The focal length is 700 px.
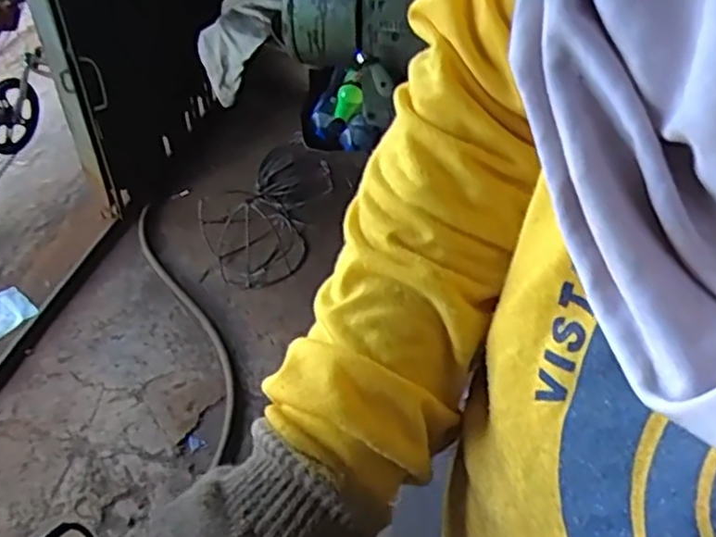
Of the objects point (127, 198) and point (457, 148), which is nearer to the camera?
point (457, 148)

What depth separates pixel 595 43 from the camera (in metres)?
0.175

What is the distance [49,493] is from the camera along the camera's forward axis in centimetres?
127.7

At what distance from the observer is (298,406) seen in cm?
29.3

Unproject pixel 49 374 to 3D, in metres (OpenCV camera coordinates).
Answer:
(-0.655, 0.225, 1.462)

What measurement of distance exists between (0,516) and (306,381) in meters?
1.199

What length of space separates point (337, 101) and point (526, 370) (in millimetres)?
1278

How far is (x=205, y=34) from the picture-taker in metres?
1.557

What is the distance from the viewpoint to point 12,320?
5.133 feet

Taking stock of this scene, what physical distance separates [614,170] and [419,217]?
134mm

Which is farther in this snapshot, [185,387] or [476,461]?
[185,387]

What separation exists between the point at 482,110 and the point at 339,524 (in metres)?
0.183

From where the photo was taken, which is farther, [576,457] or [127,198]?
[127,198]

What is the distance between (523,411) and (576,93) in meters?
0.125

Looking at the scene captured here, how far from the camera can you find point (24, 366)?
58.01 inches

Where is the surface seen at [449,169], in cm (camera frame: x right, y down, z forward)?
(3.9, -4.3, 30.4)

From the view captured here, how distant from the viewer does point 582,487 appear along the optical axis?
22.8 centimetres

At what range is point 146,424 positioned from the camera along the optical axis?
1.392 m

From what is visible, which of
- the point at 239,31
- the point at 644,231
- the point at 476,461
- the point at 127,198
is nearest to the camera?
the point at 644,231

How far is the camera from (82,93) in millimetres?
1540

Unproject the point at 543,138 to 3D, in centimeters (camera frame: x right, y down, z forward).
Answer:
(4.9, -3.5, 18.9)

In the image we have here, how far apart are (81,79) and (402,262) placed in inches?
55.92

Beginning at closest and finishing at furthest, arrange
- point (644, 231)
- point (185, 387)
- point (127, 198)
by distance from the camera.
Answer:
point (644, 231) < point (185, 387) < point (127, 198)
